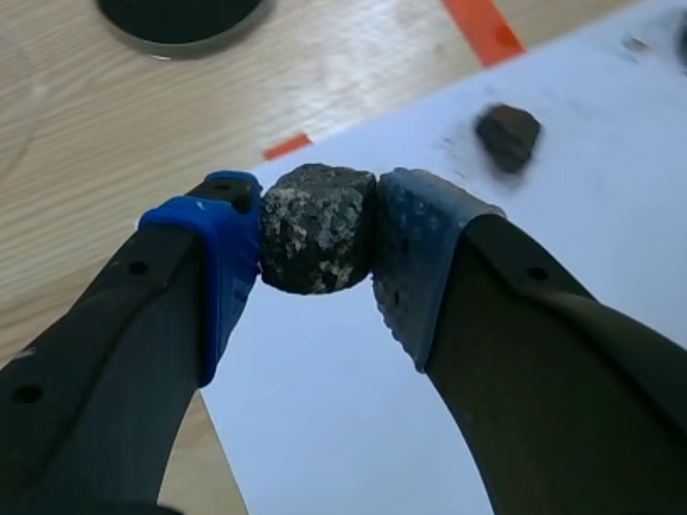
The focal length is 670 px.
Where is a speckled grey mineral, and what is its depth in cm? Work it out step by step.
Location: (314, 223)
Edges: (261, 226), (374, 233)
Span in pixels = √((374 - 261)² + (233 - 226)²) = 113 px
Real span ≈ 2.4 cm
Depth = focal length × real span / span in pixels = 670 × 2.4 / 113 = 14.2 cm
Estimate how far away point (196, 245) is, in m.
0.11
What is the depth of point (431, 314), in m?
0.12
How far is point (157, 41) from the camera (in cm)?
29.4
